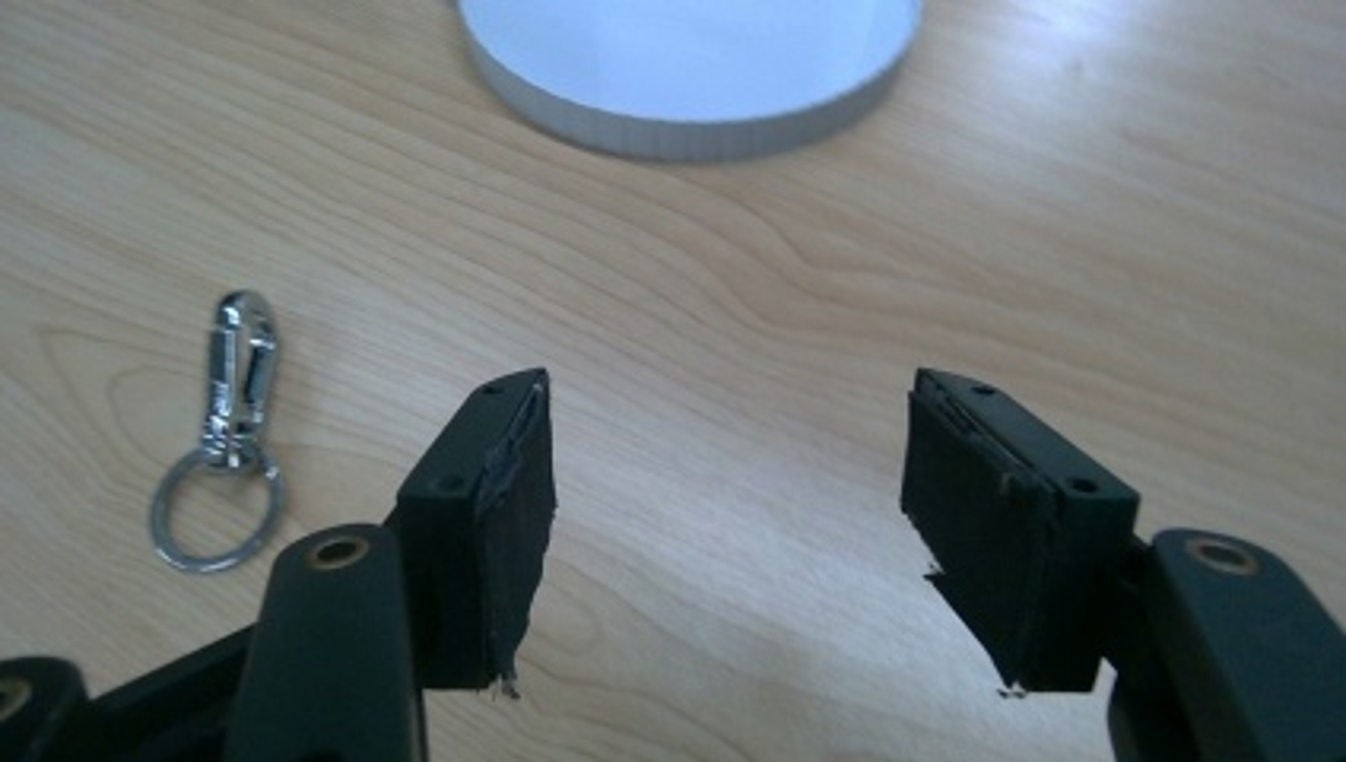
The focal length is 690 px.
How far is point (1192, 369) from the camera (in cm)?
18.6
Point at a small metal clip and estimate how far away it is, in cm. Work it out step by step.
Location: (230, 452)
Edge pixels: (194, 570), (276, 333)
Size in pixels = √((276 - 194)² + (570 - 333)²) = 251 px
Physical size ≈ 6.1 cm
Depth = focal length · physical size / size in pixels = 690 · 6.1 / 251 = 16.8 cm
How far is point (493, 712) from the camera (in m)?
0.141
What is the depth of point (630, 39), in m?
0.234
